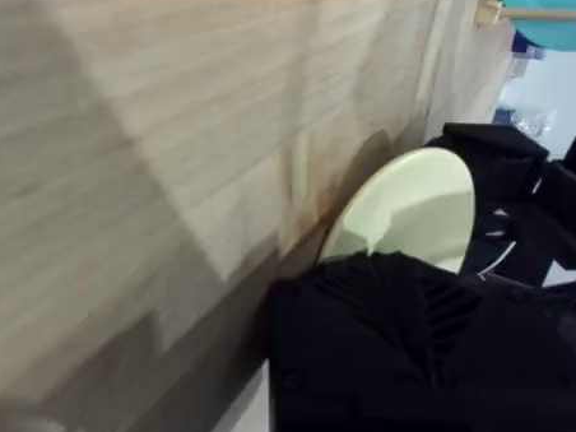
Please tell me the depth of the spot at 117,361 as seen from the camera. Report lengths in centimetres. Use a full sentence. In camera coordinates, the spot at 117,361 has a depth of 9.1 centimetres.
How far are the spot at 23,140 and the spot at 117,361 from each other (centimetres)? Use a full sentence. Between the spot at 23,140 and the spot at 117,361, the distance is 5.0 centimetres.
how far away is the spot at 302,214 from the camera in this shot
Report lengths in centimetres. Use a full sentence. Looking through the camera, the spot at 302,214 is about 16.3 centimetres away.
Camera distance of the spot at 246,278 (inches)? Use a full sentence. From the viewpoint of this photo, the spot at 246,278 is 5.2 inches away.
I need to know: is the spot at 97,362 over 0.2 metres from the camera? Nope
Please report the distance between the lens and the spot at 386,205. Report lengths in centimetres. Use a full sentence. The depth of the spot at 386,205 is 19.6 centimetres.
